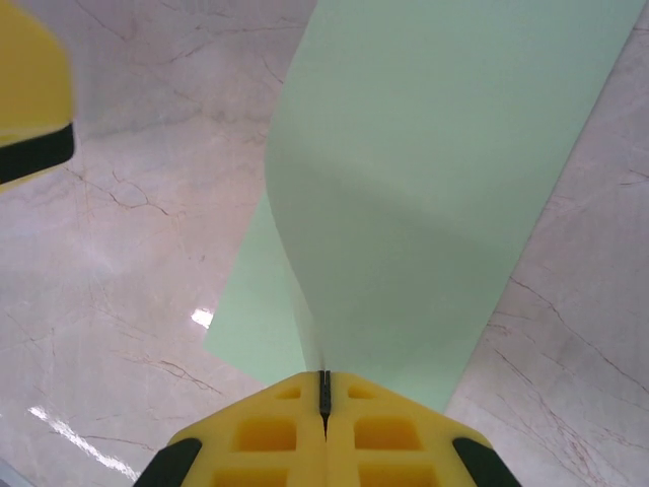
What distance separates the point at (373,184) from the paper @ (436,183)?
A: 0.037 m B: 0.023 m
B
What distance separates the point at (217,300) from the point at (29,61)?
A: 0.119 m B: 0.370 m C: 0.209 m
A
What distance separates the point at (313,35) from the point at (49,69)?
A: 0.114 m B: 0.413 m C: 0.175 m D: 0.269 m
A
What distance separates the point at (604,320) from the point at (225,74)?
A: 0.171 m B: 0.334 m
A
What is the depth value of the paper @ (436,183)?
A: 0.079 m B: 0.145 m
B
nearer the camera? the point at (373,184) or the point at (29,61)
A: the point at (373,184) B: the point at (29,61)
B
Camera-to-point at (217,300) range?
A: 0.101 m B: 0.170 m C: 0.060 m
B
